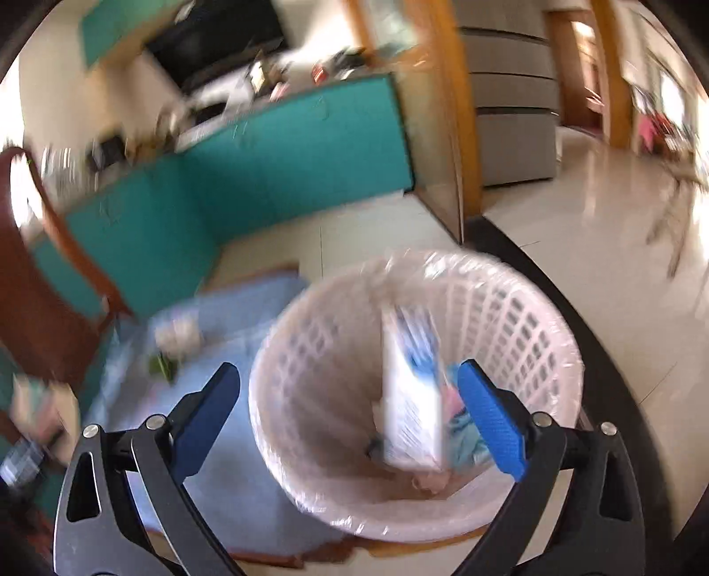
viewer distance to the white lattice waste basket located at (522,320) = 23 centimeters
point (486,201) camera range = 134 centimeters
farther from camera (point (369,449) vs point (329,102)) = point (329,102)
